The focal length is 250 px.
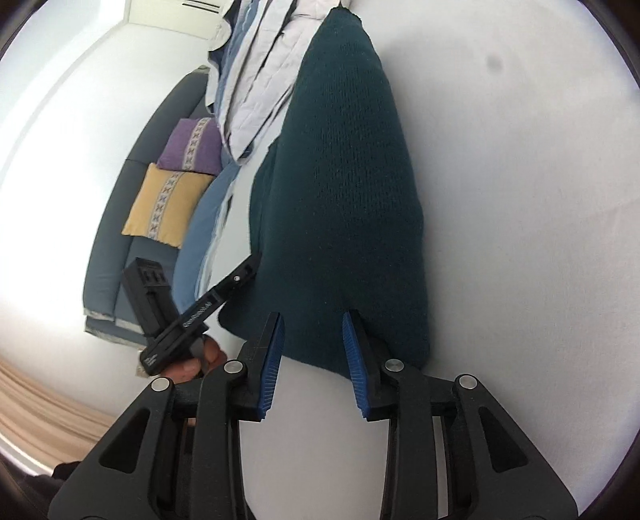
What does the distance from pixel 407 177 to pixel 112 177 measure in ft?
7.483

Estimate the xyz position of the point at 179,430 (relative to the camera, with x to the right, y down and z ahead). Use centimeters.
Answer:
(-4.3, 5.5, 5.6)

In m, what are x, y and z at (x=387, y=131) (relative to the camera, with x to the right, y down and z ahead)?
(0.041, -0.071, 0.119)

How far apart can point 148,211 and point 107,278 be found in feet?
1.726

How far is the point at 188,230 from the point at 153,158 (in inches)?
34.69

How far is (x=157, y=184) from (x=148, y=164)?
30.9 centimetres

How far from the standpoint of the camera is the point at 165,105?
4.690ft

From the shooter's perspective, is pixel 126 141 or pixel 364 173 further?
pixel 126 141

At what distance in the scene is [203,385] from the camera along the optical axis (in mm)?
65

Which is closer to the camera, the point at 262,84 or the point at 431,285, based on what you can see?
the point at 431,285

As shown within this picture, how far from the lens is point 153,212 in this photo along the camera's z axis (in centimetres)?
121.5

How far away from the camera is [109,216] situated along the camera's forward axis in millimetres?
1212

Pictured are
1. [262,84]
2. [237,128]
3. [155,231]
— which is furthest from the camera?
[155,231]

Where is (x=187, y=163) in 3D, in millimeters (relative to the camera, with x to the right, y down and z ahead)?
(-779, -585, 1278)

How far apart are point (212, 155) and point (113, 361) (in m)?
1.608

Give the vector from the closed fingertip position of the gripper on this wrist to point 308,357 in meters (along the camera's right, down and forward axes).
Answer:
(-0.005, 0.025, 0.016)

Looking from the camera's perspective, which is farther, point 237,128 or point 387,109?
point 237,128

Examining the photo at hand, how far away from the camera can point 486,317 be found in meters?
0.080

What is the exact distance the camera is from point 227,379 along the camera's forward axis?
69 millimetres

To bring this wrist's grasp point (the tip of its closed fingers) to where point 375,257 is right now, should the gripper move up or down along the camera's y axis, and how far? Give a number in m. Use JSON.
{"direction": "up", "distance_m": 0.038}

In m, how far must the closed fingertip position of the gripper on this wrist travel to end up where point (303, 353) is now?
0.031

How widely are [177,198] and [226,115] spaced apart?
2.570 feet

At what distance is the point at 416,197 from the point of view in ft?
0.377

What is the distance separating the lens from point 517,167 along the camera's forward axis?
77 mm

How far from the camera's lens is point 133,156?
51.82 inches

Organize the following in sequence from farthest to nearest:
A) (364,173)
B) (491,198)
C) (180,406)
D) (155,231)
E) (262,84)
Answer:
1. (155,231)
2. (262,84)
3. (364,173)
4. (491,198)
5. (180,406)

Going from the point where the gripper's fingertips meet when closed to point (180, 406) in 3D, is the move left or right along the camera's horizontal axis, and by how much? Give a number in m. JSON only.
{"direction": "left", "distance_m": 0.044}
